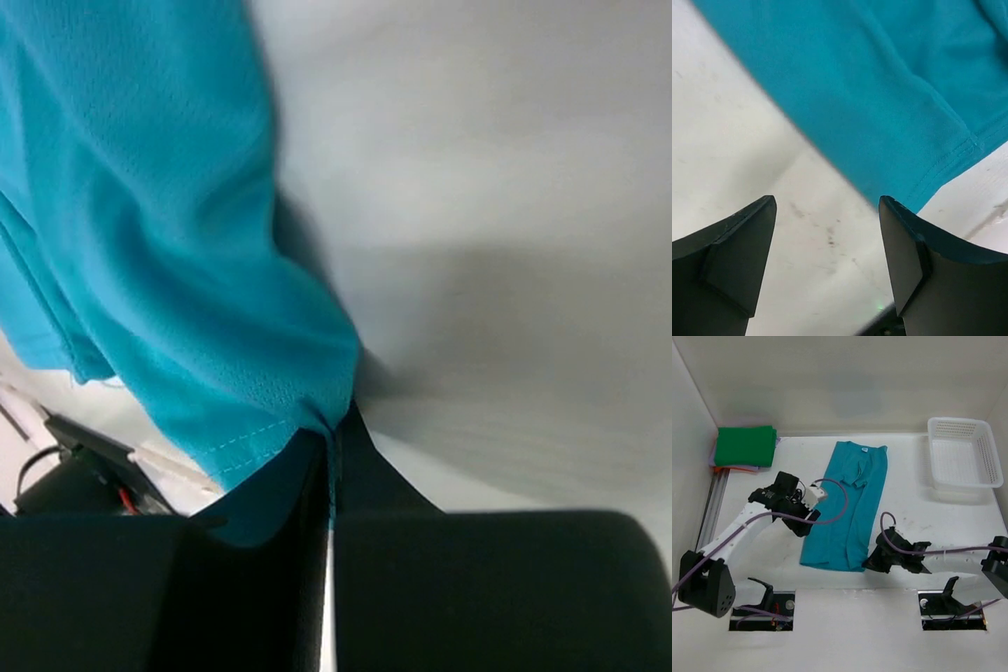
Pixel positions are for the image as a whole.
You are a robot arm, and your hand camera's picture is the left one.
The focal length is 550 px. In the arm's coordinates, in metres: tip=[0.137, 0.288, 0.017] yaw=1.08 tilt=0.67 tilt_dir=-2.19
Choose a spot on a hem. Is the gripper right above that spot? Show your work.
Hem: at (246, 451)
Going straight down, the gripper lands at: (342, 406)
Error right in the image ~ -0.018 m
Error up in the image ~ -0.012 m
Image right, in the arm's axes = (cos(yaw), sin(yaw)) = (cos(1.08), sin(1.08)) = (0.471, 0.882)
Image up, in the arm's axes = (-sin(yaw), cos(yaw)) = (-0.882, 0.471)
Move = error right * image right + error up * image up = -0.018 * (0.471, 0.882) + (-0.012) * (-0.882, 0.471) = (0.002, -0.022) m
Goal = tip + move = (0.137, 0.288) + (0.002, -0.022) = (0.139, 0.266) m
Distance to move = sqrt(0.002**2 + (-0.022)**2) = 0.022 m
Lined up (within 0.02 m)? 0.022 >= 0.02, so no
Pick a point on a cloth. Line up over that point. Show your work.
Cloth: at (143, 210)
Going straight down, the gripper lands at: (342, 406)
Error right in the image ~ -0.041 m
Error up in the image ~ 0.055 m
Image right, in the arm's axes = (cos(yaw), sin(yaw)) = (cos(1.08), sin(1.08)) = (0.471, 0.882)
Image up, in the arm's axes = (-sin(yaw), cos(yaw)) = (-0.882, 0.471)
Move = error right * image right + error up * image up = -0.041 * (0.471, 0.882) + 0.055 * (-0.882, 0.471) = (-0.068, -0.010) m
Goal = tip + move = (0.137, 0.288) + (-0.068, -0.010) = (0.069, 0.278) m
Distance to move = sqrt((-0.068)**2 + (-0.010)**2) = 0.069 m
Lined up before moving (within 0.02 m)? 0.069 >= 0.02, so no
